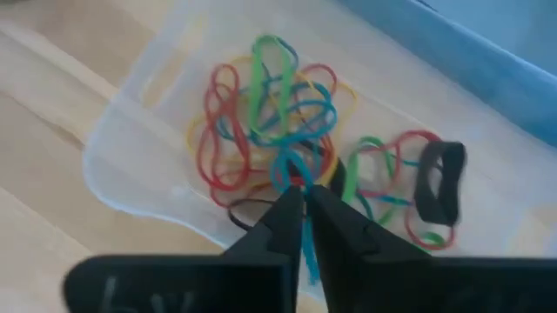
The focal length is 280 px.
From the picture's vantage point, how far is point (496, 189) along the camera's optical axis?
0.191 meters

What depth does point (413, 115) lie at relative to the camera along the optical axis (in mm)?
193

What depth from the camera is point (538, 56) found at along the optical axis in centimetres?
19.5

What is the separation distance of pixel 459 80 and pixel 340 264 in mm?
183

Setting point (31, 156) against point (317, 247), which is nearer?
point (317, 247)

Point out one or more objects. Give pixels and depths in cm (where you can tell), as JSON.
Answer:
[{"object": "bin", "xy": [131, 149], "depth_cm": 18.6}, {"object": "blue rubber band", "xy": [293, 172]}, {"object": "blue strand", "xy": [305, 245]}]

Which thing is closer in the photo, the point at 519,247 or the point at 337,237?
the point at 337,237

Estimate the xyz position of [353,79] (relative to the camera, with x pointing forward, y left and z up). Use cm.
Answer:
(19.5, -5.3, 5.2)

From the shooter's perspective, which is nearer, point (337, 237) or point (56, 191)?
point (337, 237)

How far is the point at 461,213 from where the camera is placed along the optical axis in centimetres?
18.8

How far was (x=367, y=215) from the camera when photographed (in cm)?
18.5

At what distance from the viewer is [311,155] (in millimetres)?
182

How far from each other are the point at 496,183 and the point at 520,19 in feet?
0.391

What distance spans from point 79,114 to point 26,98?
0.037 meters

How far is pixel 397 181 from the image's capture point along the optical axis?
0.614 feet

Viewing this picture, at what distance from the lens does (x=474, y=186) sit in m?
0.190

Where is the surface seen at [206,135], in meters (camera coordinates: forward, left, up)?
(0.187, 0.046, 0.013)

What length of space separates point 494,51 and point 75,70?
0.941ft
